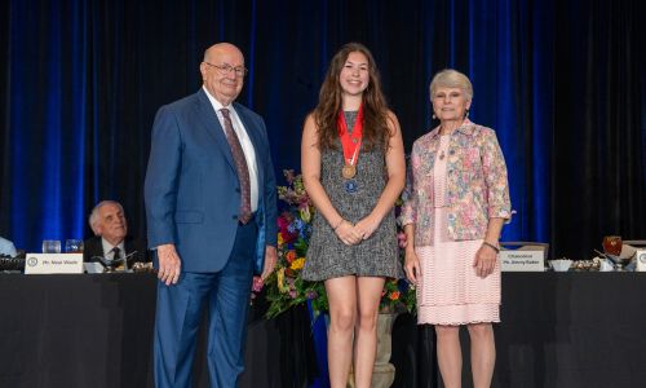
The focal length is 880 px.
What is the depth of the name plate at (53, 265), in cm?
343.6
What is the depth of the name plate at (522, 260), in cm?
372.3
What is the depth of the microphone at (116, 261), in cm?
379.1
